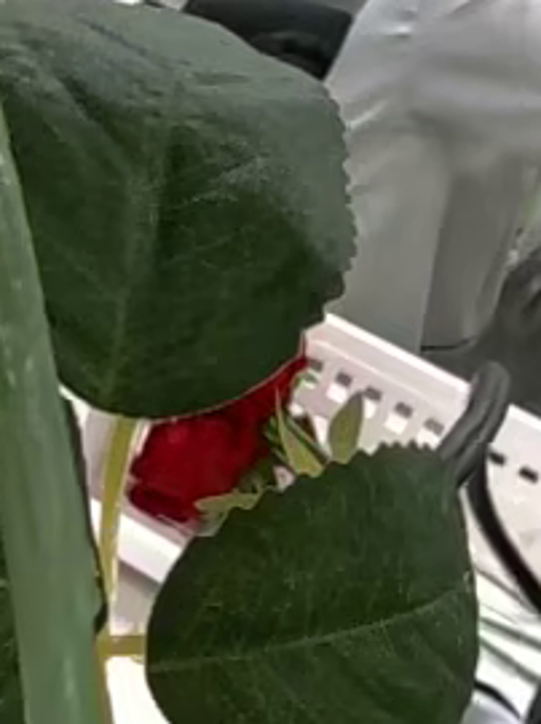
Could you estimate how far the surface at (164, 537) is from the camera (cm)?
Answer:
64.2
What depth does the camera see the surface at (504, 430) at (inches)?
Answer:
30.7
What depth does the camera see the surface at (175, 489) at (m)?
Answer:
0.655
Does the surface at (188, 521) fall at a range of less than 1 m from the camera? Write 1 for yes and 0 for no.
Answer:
1
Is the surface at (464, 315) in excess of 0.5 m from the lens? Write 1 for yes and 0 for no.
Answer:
1
